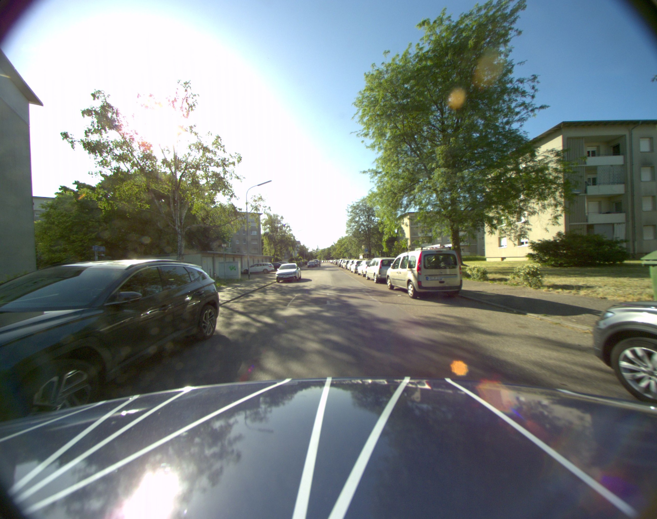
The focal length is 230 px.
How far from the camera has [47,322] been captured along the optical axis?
2.42m

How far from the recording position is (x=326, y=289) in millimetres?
12947

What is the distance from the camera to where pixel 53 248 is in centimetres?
2669

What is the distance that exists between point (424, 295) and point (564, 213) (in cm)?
2272

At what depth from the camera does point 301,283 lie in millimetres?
16902

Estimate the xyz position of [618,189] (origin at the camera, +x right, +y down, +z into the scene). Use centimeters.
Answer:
(2745, -689, 2192)

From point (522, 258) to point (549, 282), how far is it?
21977 mm

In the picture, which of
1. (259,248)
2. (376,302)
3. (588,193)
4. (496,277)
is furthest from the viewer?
(259,248)

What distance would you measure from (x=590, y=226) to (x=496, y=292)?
2482cm

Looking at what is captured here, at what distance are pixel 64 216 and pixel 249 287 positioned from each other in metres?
29.4

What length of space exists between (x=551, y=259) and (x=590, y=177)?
600 inches

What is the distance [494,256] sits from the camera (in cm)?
3104

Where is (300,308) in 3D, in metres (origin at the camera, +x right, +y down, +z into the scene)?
(-1.02, 1.61, 8.00)

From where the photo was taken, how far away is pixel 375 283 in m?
14.3

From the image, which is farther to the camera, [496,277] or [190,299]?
[496,277]

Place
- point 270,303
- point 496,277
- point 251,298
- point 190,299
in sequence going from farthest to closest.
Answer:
point 496,277
point 251,298
point 270,303
point 190,299

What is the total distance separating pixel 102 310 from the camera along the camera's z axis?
2.68 meters

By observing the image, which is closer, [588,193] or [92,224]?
[588,193]

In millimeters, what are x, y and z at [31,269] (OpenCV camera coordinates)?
(-24215, 590, 18706)

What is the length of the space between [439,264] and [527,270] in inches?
152

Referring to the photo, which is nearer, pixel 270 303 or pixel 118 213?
pixel 270 303

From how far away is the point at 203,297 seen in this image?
470 cm

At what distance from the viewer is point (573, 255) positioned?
54.6ft
